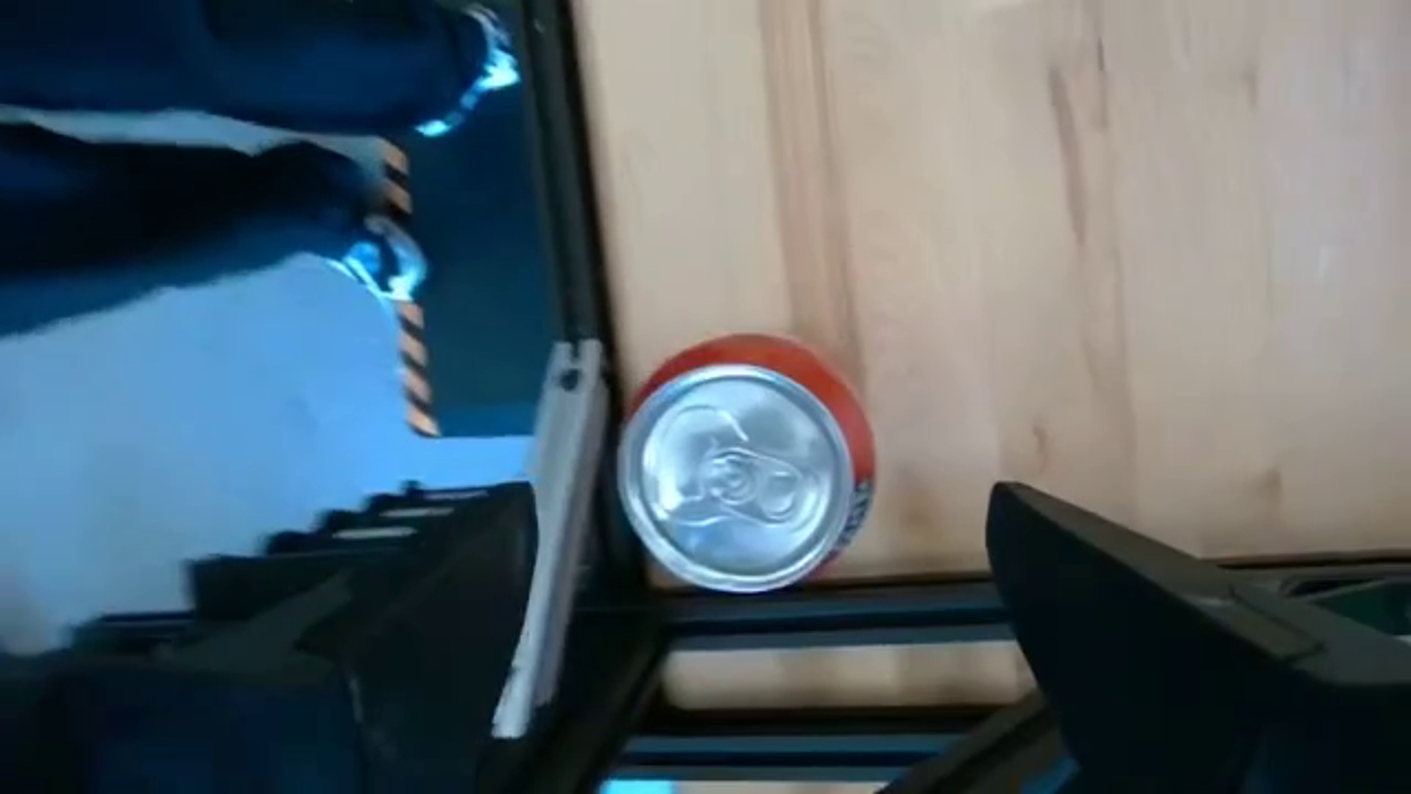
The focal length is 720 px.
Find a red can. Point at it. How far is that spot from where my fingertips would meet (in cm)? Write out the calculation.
Where the fingertips would meet: pixel (774, 518), depth ≈ 10.9 cm
Red can: pixel (746, 453), depth ≈ 16.6 cm
Forward = object depth - fingertip depth = 16.6 - 10.9 = 5.7 cm
Right of the fingertips ≈ -0.1 cm
Down from the fingertips ≈ -0.5 cm
Straight-line distance = √(forward² + right² + down²) = √(5.7² + (-0.1)² + (-0.5)²) = 5.7 cm
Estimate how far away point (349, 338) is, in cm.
103.4
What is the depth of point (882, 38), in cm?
26.3
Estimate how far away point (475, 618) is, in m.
0.08
